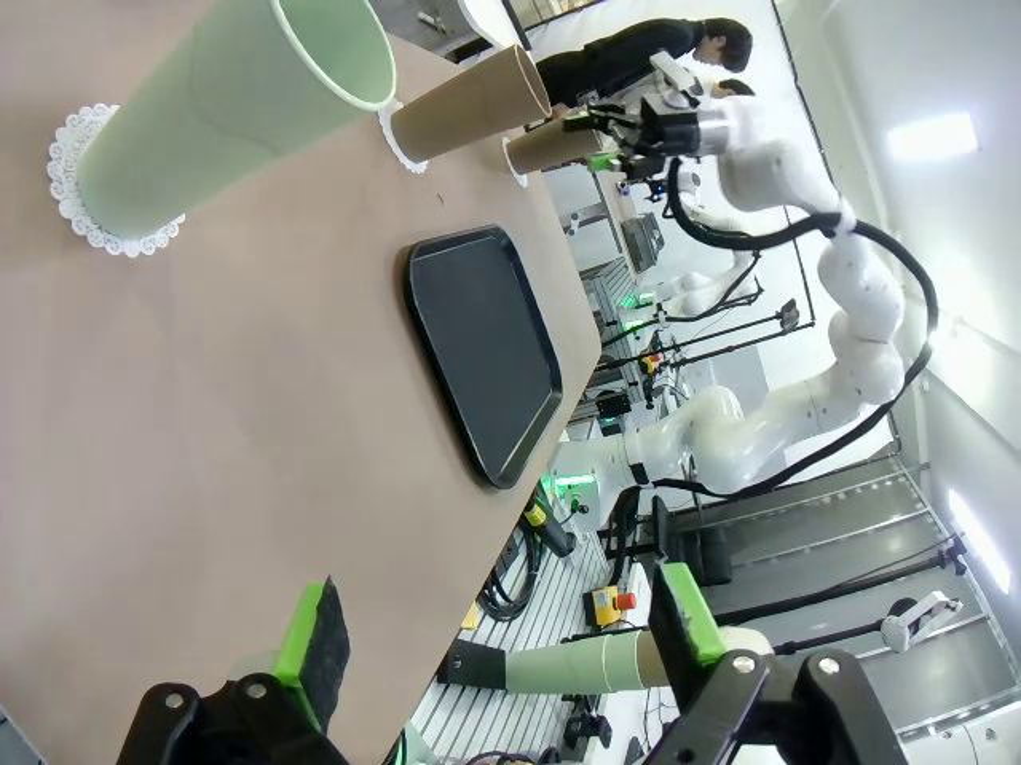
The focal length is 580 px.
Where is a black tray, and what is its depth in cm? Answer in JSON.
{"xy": [473, 309], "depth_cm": 69.5}
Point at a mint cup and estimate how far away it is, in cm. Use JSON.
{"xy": [267, 75], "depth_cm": 17.2}
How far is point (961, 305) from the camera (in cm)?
288.1
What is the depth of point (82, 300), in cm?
22.2
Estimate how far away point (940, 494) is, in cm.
346.6
